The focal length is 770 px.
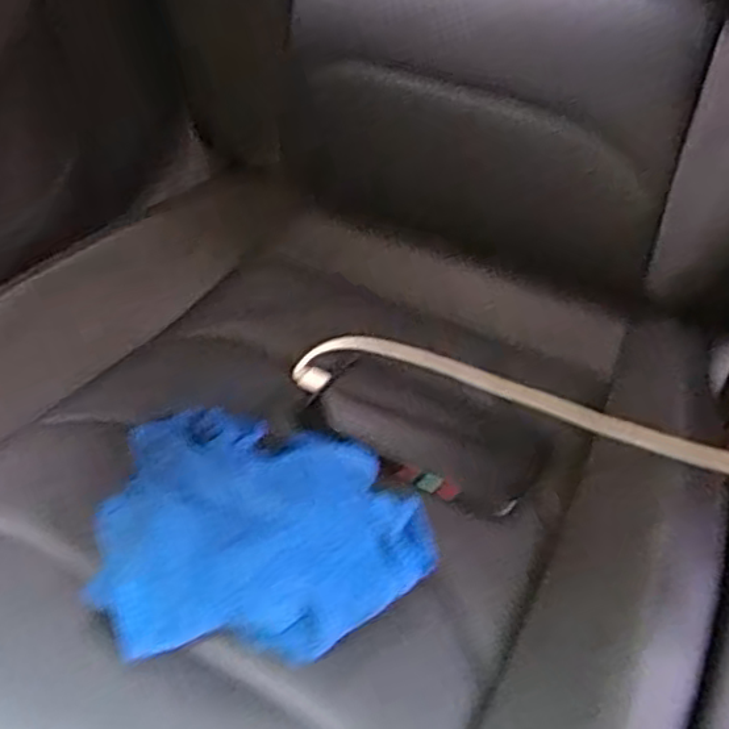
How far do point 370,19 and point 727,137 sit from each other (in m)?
0.268

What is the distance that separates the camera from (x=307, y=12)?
57.9 cm

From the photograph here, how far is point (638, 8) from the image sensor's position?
0.443 metres

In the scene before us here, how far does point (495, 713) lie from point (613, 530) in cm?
12.0

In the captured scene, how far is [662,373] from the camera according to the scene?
0.539 m

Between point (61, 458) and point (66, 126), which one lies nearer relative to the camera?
point (61, 458)

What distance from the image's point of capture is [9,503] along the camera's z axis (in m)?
0.472

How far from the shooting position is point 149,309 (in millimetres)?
646

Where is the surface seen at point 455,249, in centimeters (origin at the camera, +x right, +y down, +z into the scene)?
(7.5, -9.5, 63.6)

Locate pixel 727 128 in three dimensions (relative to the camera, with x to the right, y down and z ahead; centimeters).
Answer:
(20.4, -13.3, 43.5)

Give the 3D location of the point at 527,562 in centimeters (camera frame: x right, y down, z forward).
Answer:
(9.4, 11.5, 44.9)

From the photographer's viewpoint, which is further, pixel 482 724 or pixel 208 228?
pixel 208 228

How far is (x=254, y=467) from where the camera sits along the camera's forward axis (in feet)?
1.328

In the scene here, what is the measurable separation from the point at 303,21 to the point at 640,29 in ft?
0.836

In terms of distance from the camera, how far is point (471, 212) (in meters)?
0.614

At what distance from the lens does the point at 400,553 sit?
0.408 metres

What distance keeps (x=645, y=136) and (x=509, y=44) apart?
11.2cm

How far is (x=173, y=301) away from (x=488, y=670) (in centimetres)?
39.7

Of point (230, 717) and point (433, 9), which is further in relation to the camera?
point (433, 9)

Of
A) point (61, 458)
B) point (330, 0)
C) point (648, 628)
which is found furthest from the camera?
point (330, 0)

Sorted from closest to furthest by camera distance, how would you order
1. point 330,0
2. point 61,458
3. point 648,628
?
point 648,628 < point 61,458 < point 330,0

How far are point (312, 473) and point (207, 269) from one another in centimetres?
30.7

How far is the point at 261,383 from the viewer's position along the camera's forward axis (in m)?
0.586
